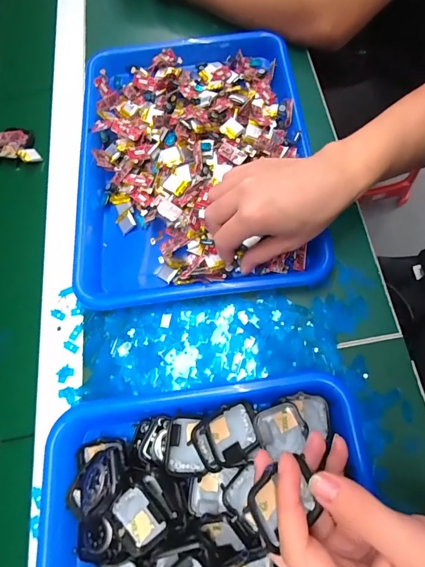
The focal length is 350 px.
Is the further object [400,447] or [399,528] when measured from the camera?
[400,447]

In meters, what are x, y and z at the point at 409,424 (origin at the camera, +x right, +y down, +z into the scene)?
(0.171, 0.119, 0.309)

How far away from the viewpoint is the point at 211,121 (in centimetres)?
36.1

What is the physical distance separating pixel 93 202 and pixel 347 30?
1.218 feet

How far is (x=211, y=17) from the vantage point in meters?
0.460

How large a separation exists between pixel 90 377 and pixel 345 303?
250 mm

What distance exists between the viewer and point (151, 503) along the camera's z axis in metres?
0.286

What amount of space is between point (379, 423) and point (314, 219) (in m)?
0.186

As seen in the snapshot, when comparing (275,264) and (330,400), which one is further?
(275,264)

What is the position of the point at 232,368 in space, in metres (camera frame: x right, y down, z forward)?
(0.020, 0.074, 0.333)

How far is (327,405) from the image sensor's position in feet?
0.970

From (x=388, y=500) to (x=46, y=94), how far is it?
0.570 m

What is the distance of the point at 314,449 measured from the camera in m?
0.235

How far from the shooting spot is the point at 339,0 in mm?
362

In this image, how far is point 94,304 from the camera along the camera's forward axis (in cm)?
34.2

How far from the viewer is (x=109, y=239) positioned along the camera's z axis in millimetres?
381

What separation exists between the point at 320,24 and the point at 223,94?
15.3cm

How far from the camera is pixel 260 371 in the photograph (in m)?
0.328

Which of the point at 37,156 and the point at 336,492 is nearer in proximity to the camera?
the point at 336,492

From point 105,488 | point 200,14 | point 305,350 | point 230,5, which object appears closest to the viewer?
point 105,488

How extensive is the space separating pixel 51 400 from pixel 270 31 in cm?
47.3

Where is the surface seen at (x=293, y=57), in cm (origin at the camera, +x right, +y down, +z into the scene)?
(11.2, -31.5, 44.9)

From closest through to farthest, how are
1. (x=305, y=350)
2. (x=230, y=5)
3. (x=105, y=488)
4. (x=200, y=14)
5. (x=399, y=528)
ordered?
1. (x=399, y=528)
2. (x=105, y=488)
3. (x=305, y=350)
4. (x=230, y=5)
5. (x=200, y=14)
